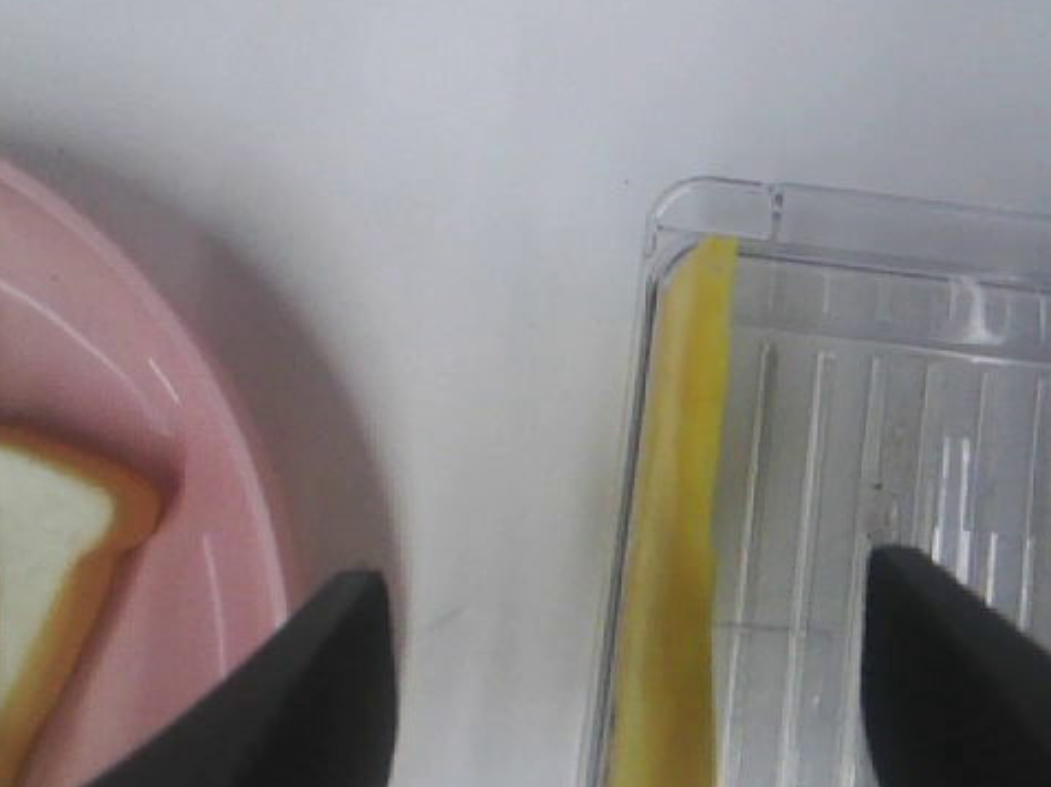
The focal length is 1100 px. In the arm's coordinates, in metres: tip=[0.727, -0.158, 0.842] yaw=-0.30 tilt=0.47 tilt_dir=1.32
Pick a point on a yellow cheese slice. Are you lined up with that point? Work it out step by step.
Yellow cheese slice: pixel (675, 589)
Going straight down, the gripper lands at: (612, 600)
Gap right in the picture ≈ 0.008 m
Gap up in the picture ≈ 0.001 m
Picture right, in the arm's axes = (cos(yaw), sin(yaw)) = (cos(-0.30), sin(-0.30)) = (0.955, -0.296)
Picture up, in the arm's axes = (-sin(yaw), cos(yaw)) = (0.296, 0.955)
Move = gap right × picture right + gap up × picture up = 0.008 × (0.955, -0.296) + 0.001 × (0.296, 0.955) = (0.008, -0.001) m
Goal = tip + move = (0.727, -0.158) + (0.008, -0.001) = (0.735, -0.159) m
Distance to move = √(0.008² + (-0.001)²) = 0.008 m
Lined up (within 0.02 m)? 0.008 < 0.02, so yes
